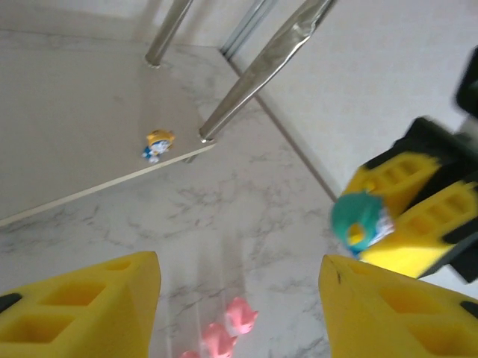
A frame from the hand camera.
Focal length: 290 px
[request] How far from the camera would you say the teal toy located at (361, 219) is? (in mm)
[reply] Roughly 132 mm.
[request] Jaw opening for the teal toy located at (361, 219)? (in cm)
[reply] Just about 2.6 cm.
